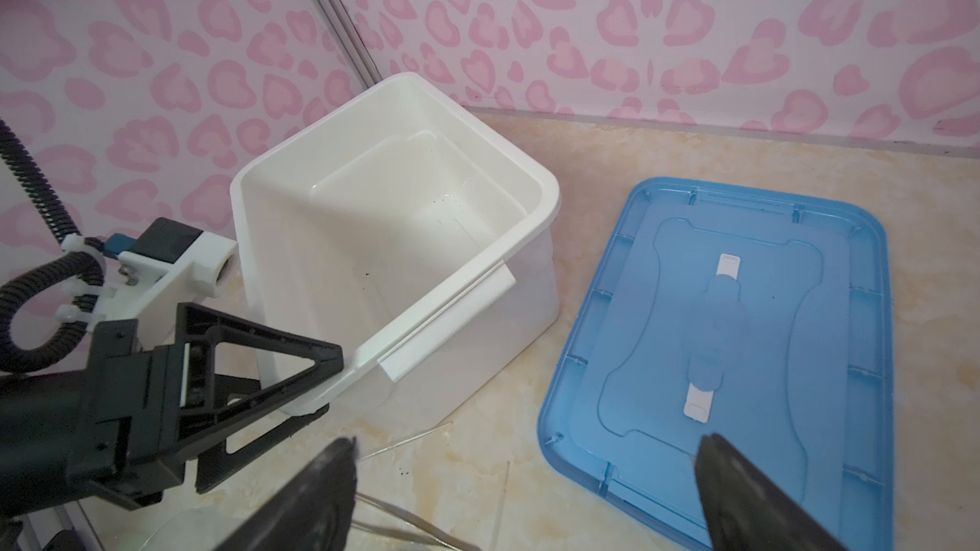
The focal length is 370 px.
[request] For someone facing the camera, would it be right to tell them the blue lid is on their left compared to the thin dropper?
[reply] Yes.
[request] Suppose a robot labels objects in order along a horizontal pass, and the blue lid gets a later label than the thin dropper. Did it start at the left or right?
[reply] Left.
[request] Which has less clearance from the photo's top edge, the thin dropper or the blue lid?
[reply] The blue lid.
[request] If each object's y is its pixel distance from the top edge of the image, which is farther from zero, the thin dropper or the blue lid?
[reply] The thin dropper.
